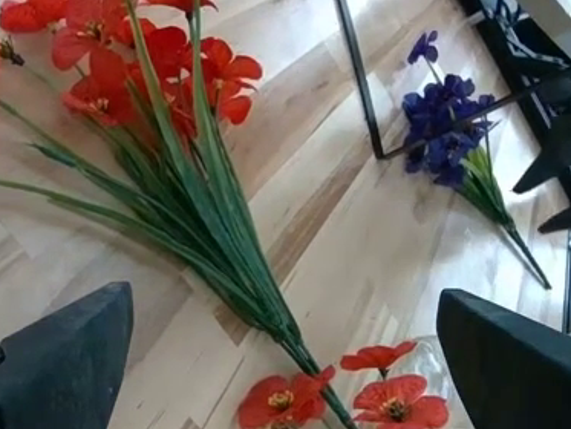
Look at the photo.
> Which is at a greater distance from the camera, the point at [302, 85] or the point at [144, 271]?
Of the point at [302, 85] and the point at [144, 271], the more distant from the viewpoint is the point at [302, 85].
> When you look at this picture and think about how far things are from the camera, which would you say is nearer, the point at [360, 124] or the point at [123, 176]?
Measured from the camera, the closer of the point at [360, 124] and the point at [123, 176] is the point at [123, 176].
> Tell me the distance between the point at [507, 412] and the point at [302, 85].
A straight line from the point at [507, 412] to the point at [302, 85] would be 278 mm long.
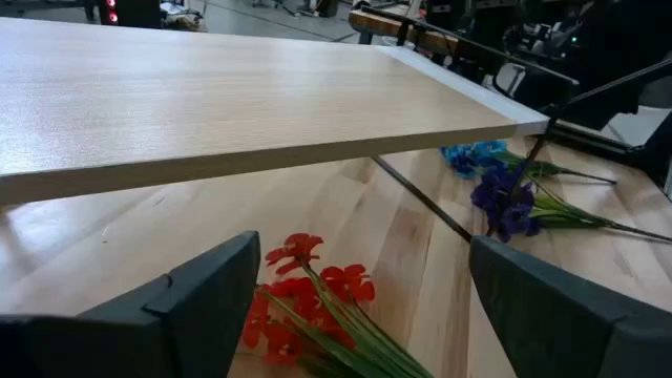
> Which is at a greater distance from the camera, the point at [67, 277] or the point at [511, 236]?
Of the point at [67, 277] and the point at [511, 236], the more distant from the viewpoint is the point at [511, 236].
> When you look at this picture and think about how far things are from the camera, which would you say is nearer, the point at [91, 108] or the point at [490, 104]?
Measured from the camera, the closer of the point at [91, 108] and the point at [490, 104] is the point at [91, 108].
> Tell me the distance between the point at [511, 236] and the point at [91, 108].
A straight line from the point at [511, 236] to the point at [91, 108] would be 397 mm long.
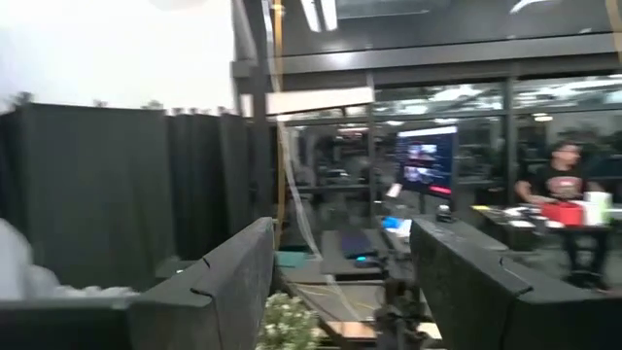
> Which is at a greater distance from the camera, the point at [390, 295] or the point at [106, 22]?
Of the point at [390, 295] and the point at [106, 22], the more distant from the viewpoint is the point at [106, 22].
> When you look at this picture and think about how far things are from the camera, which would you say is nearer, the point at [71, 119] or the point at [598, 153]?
Measured from the camera, the closer of the point at [71, 119] and the point at [598, 153] is the point at [71, 119].
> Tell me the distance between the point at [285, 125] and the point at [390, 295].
A straight line from the point at [285, 125] to the point at [390, 295] would be 3650 mm long.
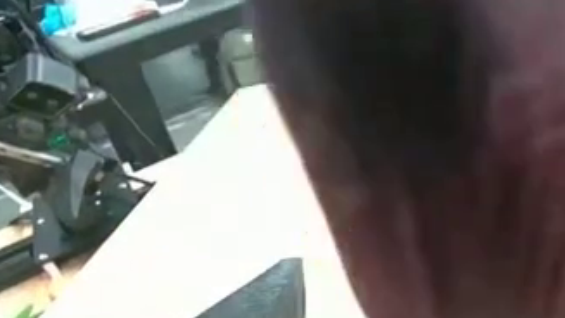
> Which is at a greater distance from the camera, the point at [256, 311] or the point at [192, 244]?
Of the point at [256, 311] and the point at [192, 244], the more distant from the viewpoint is the point at [192, 244].
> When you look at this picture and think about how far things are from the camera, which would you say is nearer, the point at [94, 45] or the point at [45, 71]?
Measured from the camera, the closer of the point at [94, 45] and the point at [45, 71] is the point at [45, 71].
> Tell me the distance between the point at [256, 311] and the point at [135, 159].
A straight line from the point at [256, 311] to the point at [135, 159] would be 1227 mm long.
